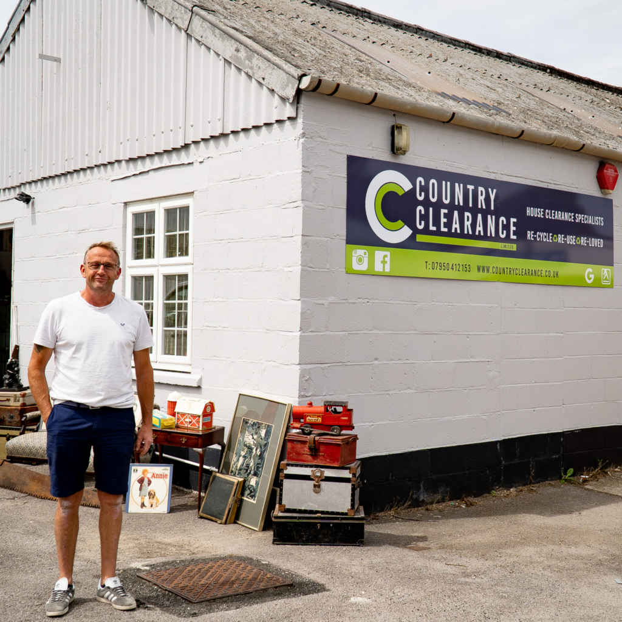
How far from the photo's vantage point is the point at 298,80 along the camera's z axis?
6672 millimetres

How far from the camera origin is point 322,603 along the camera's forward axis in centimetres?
488

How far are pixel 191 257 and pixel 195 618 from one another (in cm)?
406

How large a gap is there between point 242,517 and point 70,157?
502 cm

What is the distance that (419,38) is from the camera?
11617mm

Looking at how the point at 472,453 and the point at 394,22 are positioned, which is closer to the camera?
the point at 472,453

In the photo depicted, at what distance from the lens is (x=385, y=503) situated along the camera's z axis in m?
7.26

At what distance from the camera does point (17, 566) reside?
550 centimetres

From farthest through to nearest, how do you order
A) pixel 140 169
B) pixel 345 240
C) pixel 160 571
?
pixel 140 169 → pixel 345 240 → pixel 160 571

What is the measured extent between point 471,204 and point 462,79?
2.39 m

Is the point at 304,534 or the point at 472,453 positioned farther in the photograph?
the point at 472,453

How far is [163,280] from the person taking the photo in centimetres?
837

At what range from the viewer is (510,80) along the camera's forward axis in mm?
10922

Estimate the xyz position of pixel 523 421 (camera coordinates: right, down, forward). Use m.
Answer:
(2.16, 1.12, 8.41)

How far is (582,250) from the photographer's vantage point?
898 cm

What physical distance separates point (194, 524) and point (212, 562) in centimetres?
117

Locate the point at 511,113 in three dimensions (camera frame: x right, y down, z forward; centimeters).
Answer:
(208, -205, 862)

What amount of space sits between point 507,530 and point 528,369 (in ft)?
6.93

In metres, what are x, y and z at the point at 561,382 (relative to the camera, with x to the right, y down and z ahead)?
(2.65, 0.76, 8.77)

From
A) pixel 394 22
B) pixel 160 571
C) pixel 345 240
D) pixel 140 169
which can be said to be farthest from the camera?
pixel 394 22

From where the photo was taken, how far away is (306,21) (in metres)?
9.32

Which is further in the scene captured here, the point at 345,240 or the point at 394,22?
the point at 394,22

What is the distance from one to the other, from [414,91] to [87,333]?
4.36m
